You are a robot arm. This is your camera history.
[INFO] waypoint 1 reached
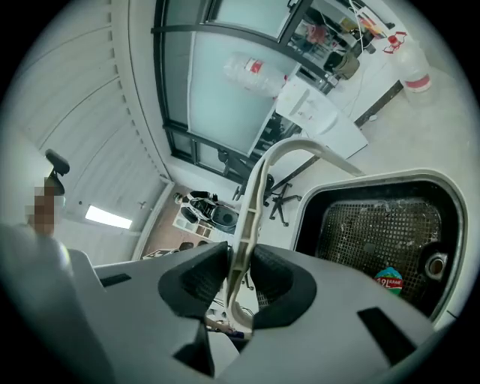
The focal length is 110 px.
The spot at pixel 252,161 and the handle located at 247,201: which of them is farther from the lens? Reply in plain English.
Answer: The more distant is the spot at pixel 252,161.
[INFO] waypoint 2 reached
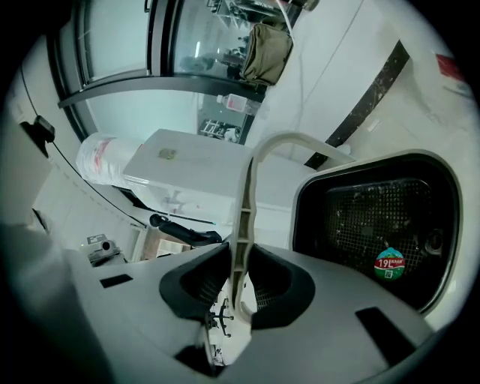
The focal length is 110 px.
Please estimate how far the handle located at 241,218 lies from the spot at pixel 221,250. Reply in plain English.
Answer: Roughly 0.1 feet in a straight line.
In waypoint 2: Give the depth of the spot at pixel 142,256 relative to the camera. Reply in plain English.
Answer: Around 8.0 feet.
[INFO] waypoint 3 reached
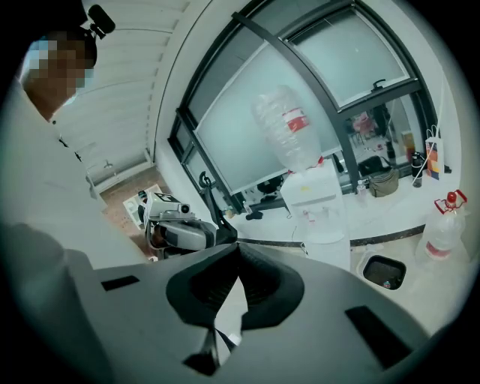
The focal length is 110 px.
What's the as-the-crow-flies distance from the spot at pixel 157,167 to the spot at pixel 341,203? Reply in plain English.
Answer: Around 12.5 feet.
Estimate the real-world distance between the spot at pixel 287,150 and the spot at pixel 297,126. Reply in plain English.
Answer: 0.4 feet or so.
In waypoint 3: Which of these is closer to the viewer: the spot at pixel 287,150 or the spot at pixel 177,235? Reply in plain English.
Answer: The closer one is the spot at pixel 177,235.
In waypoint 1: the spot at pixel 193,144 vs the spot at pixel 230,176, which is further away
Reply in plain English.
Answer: That's the spot at pixel 230,176.
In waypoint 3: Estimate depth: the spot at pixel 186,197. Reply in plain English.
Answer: 8.0 feet, roughly.
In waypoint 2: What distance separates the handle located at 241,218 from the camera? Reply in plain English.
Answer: I'd estimate 0.3 feet.
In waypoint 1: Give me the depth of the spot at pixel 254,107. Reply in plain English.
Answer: That's 4.3 feet.
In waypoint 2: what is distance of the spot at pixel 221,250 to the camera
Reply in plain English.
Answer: Its depth is about 0.3 feet.
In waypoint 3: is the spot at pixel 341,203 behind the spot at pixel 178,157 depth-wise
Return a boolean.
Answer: False
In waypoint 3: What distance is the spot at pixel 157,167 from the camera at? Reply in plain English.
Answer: Around 9.4 feet.
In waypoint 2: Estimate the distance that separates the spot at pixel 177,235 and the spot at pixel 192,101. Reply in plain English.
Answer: Best guess: 4.0 feet.
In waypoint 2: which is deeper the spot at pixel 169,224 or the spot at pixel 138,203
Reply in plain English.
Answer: The spot at pixel 138,203 is farther.
